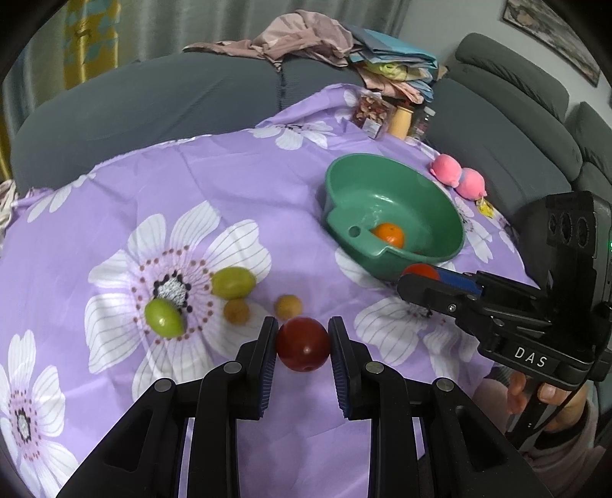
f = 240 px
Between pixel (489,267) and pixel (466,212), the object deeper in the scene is pixel (466,212).
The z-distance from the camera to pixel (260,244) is 26.7 centimeters.
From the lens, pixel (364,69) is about 55.0 centimeters away.
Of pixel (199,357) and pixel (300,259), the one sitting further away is pixel (300,259).
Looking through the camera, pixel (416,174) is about 33.6 centimeters away.
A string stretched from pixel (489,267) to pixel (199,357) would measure 51.7 centimeters.
